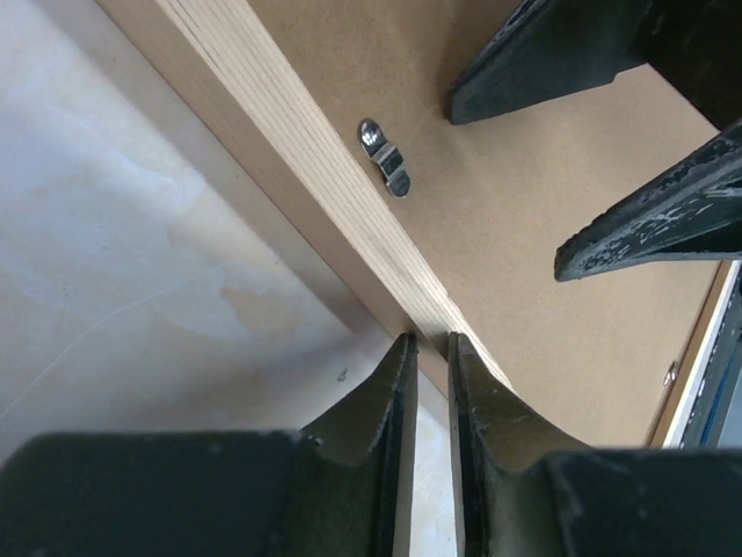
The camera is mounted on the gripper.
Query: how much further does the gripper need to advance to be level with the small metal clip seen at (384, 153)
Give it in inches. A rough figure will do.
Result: About 1 inch
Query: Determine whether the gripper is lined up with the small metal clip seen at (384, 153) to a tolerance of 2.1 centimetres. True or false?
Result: False
